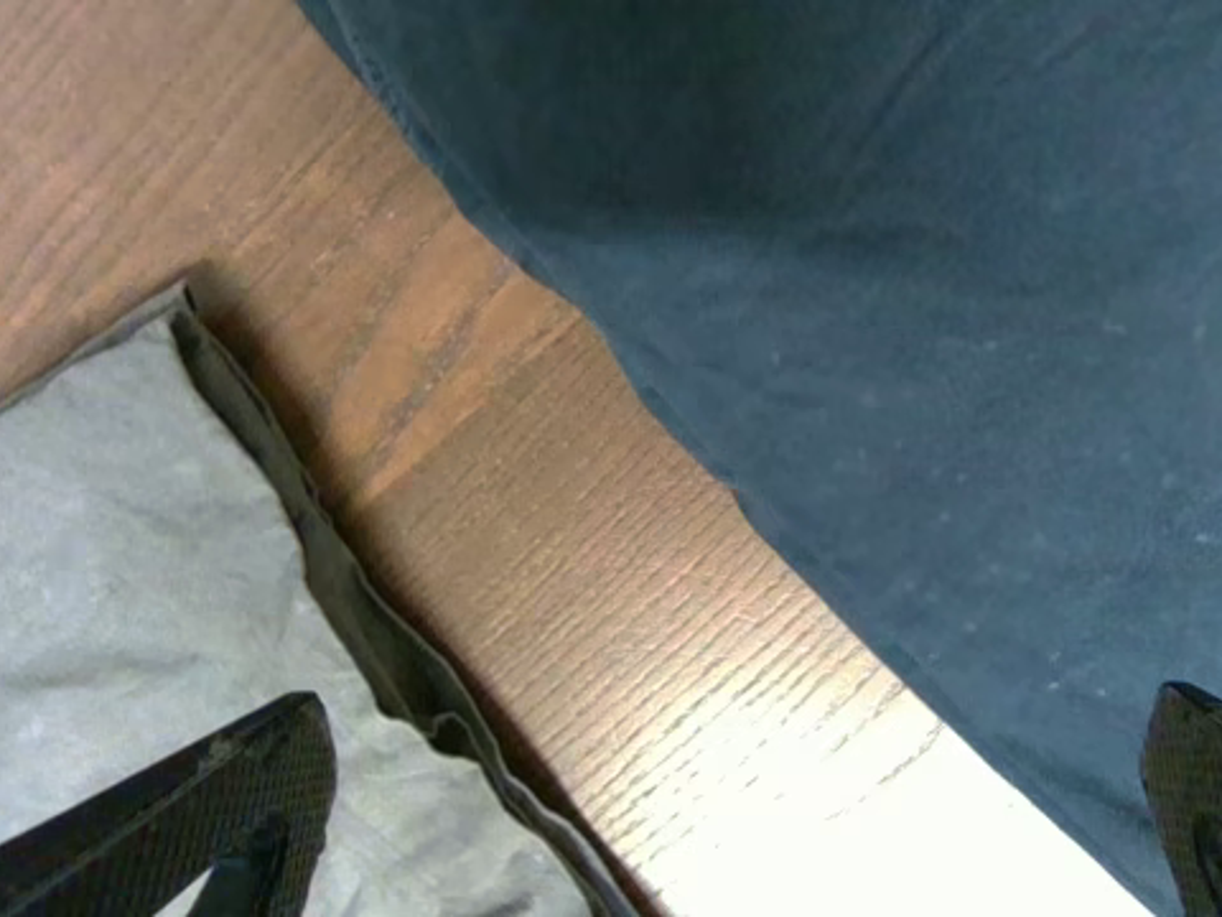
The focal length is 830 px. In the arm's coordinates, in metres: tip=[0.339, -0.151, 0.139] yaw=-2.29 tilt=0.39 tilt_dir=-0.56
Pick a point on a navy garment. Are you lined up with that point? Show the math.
Navy garment: pixel (1057, 281)
Where the gripper would land: (767, 554)
Gap right in the image ≈ 0.078 m
Gap up in the image ≈ 0.078 m
Image right, in the arm's axes = (cos(yaw), sin(yaw)) = (cos(-2.29), sin(-2.29)) = (-0.659, -0.752)
Image up, in the arm's axes = (-sin(yaw), cos(yaw)) = (0.752, -0.659)
Move = gap right × image right + gap up × image up = 0.078 × (-0.659, -0.752) + 0.078 × (0.752, -0.659) = (0.007, -0.110) m
New position = tip + move = (0.339, -0.151) + (0.007, -0.110) = (0.346, -0.261) m
Length of the move = √(0.007² + (-0.110)²) = 0.110 m
Lined up (within 0.02 m)? 0.110 ≥ 0.02, so no
